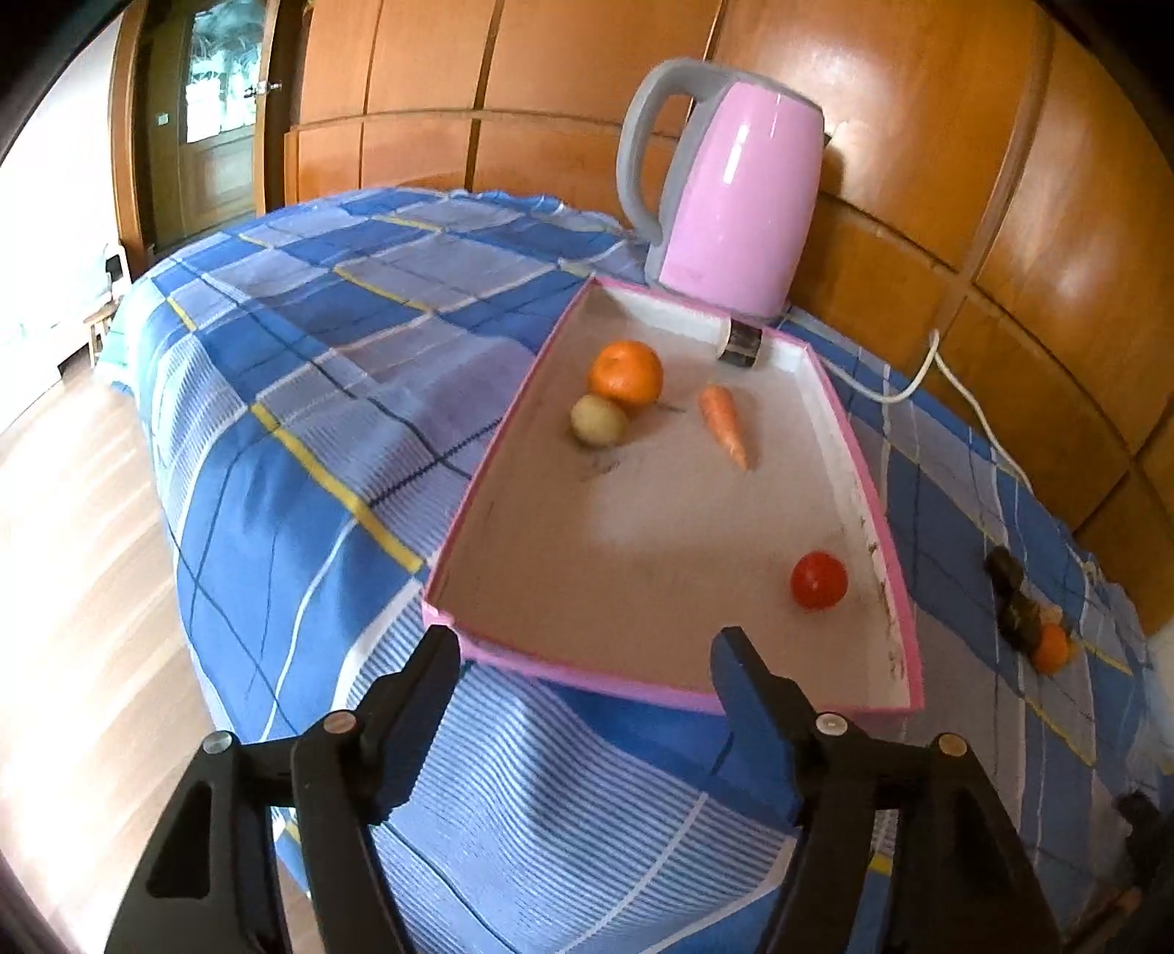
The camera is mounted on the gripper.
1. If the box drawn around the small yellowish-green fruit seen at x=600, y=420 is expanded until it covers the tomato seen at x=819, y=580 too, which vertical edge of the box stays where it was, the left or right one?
left
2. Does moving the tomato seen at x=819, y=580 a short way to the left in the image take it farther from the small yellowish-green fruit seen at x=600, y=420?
no
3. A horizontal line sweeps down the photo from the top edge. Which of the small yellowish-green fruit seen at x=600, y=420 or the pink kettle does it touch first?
the pink kettle
